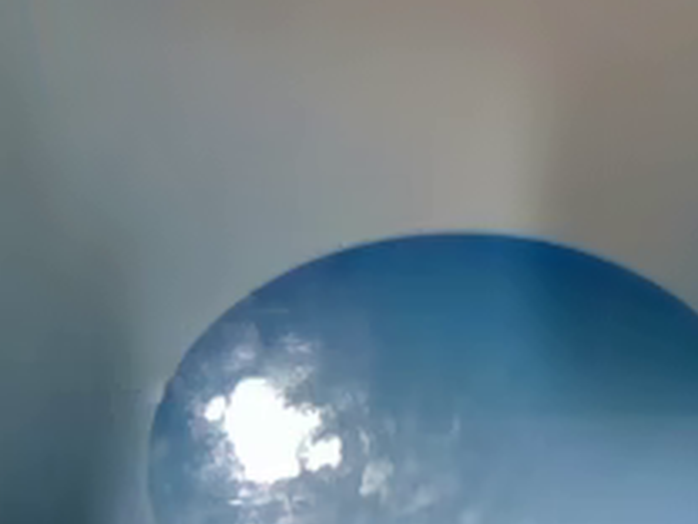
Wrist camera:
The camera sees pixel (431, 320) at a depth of 3 inches.
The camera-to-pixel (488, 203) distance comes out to 3 inches.
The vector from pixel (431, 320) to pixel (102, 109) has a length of 1 inch.
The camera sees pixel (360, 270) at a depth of 3 inches.
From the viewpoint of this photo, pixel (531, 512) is 3 inches away.
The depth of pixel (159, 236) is 3 inches.
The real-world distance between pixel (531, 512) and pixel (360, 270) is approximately 1 inch.
